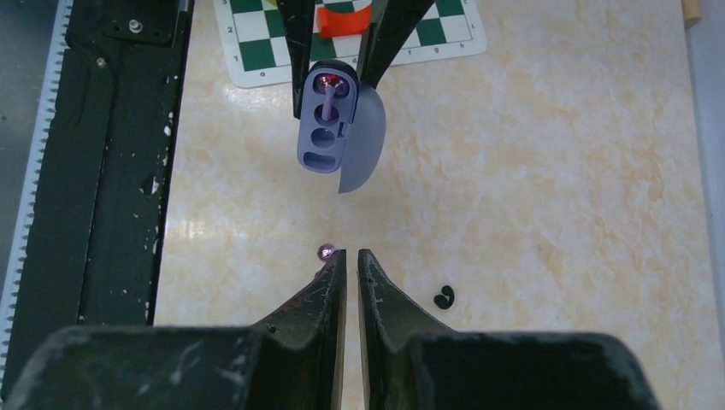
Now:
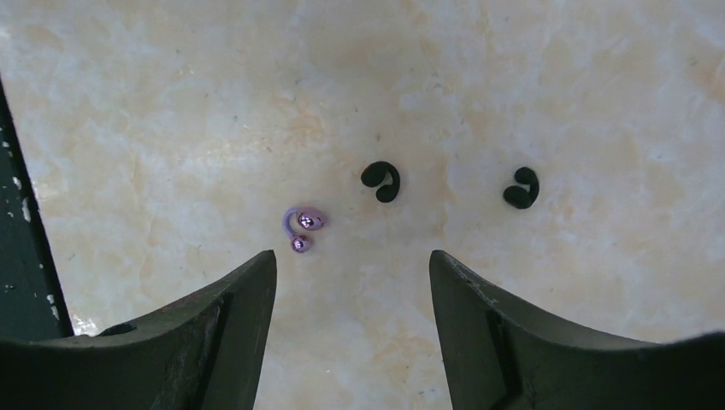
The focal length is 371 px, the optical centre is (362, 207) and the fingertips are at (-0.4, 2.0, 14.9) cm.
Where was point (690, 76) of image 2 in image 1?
[538, 255]
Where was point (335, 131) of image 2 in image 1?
[347, 242]
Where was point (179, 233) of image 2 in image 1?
[242, 281]
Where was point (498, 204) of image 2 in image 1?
[430, 303]
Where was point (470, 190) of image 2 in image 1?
[416, 292]
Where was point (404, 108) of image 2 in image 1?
[388, 239]
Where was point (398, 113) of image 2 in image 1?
[384, 241]
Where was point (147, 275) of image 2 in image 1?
[213, 303]
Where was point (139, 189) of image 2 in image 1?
[226, 249]
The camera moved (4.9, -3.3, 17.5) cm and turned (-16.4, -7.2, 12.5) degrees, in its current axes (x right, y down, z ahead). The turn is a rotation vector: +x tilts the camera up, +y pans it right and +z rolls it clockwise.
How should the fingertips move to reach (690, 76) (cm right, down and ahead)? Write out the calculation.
Same point in image 1: (538, 255)
Lens distortion: small
With the camera's turn undone = (538, 255) rotated by (16.4, 7.2, -12.5) degrees = (598, 100)
Shift in x = 598 − 690 = -92 px
Pixels from centre = 598 − 362 = 236 px
Depth = (focal length × move right − pixels from centre × move ahead) ÷ shift = (371 × 4.9 − 236 × 17.5) ÷ (-92) = (1817.9 − 4130) ÷ (-92) = -2312.1 ÷ (-92) = 25.1 cm
Right of the camera ≈ 22.5 cm
Down from the camera ≈ -9.0 cm
Offset = (right, down, depth) − fingertips = (22.5, -9.0, 25.1) − (-0.4, 2.0, 14.9) = (22.9, -11.0, 10.2) cm
Would closing now pinch that exact spot? no
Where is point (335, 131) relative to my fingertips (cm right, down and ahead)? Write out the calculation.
Same point in image 1: (347, 242)
Lens distortion: small
With the camera's turn undone = (347, 242) rotated by (16.4, 7.2, -12.5) degrees = (390, 133)
Shift in x = 390 − 335 = 55 px
Pixels from centre = 390 − 362 = 28 px
Depth = (focal length × move right − pixels from centre × move ahead) ÷ shift = (371 × 4.9 − 28 × 17.5) ÷ 55 = (1817.9 − 490) ÷ 55 = 1327.9 ÷ 55 = 24.1 cm
Right of the camera = (x − centre x) × depth ÷ focal length = (335 − 362) × 24.1 ÷ 371 = -1.8 cm
Down from the camera = (y − centre y) × depth ÷ focal length = (131 − 207) × 24.1 ÷ 371 = -4.9 cm
Offset = (right, down, depth) − fingertips = (-1.8, -4.9, 24.1) − (-0.4, 2.0, 14.9) = (-1.4, -6.9, 9.2) cm
Would closing now pinch that exact spot? no
